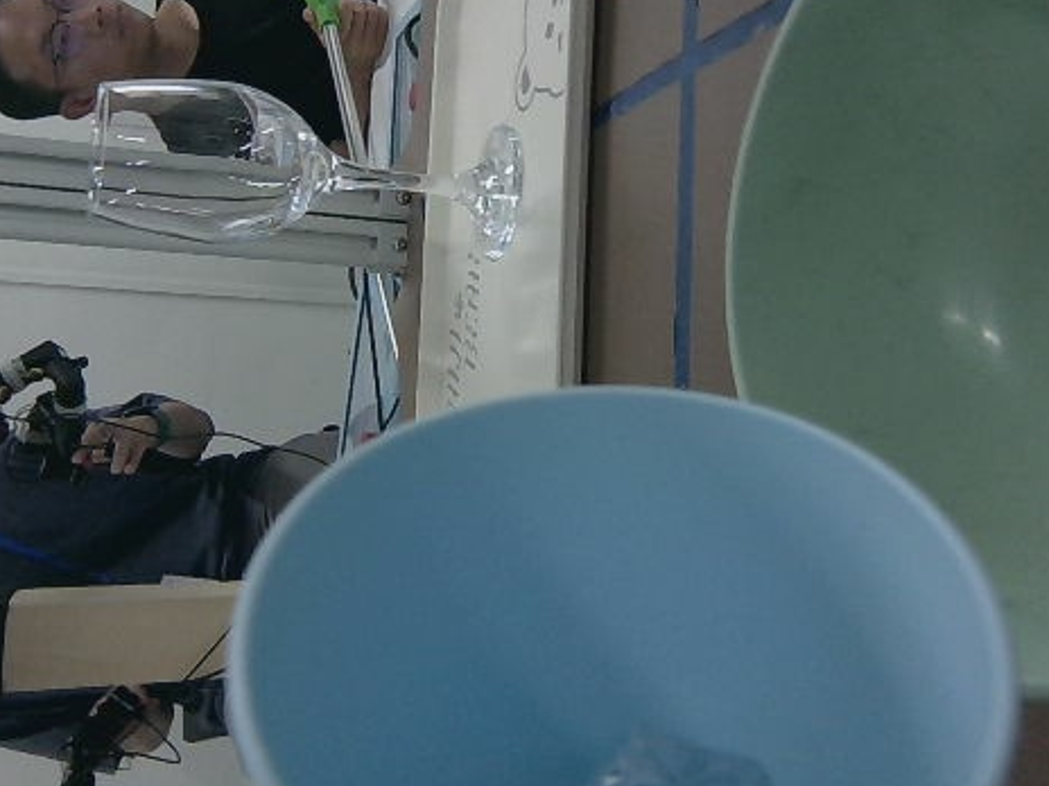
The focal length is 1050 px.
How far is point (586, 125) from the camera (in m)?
0.402
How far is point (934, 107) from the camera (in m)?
0.207
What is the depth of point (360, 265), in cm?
70.4
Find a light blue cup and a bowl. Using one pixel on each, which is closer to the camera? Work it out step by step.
Light blue cup: pixel (530, 581), depth ≈ 17.5 cm
Bowl: pixel (986, 220), depth ≈ 20.5 cm
Compare the depths: 17.5 < 20.5
Closer: light blue cup
